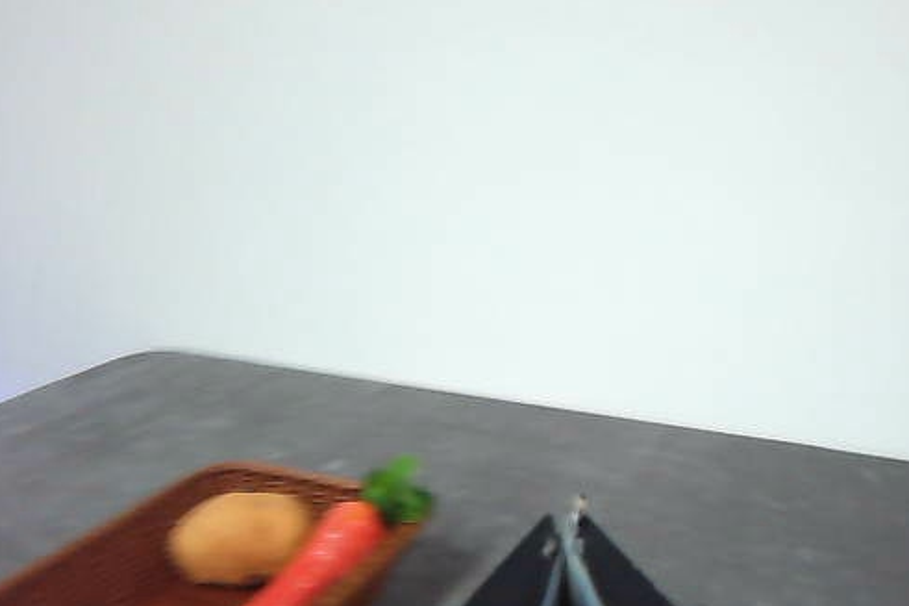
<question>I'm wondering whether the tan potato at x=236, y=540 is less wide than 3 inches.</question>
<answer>Yep</answer>
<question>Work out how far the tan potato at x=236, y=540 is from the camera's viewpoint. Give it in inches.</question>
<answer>21.3 inches</answer>
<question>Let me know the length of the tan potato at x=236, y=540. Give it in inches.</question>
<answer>3.5 inches</answer>
